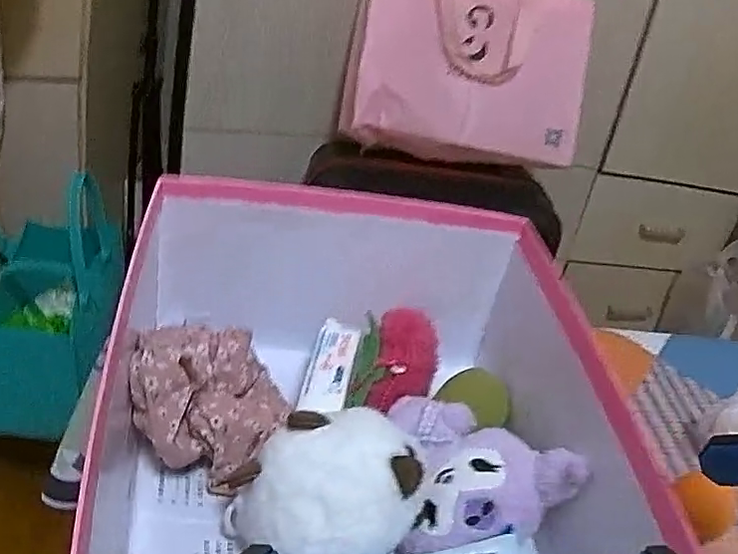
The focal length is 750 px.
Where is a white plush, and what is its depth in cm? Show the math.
Pixel: (330, 495)
Endpoints: (262, 448), (405, 534)
Span in pixels = √((405 − 262)² + (534 − 448)²) = 167 px
True span ≈ 6.8 cm
Distance from the camera = focal length × true span / span in pixels = 750 × 6.8 / 167 = 30.5 cm
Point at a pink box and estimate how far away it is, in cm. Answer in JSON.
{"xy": [274, 262], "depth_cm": 39.6}
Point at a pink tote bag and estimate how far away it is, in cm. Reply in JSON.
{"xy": [468, 64], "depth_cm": 93.9}
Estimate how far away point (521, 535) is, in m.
0.333
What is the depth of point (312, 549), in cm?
28.5
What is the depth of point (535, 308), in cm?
39.1
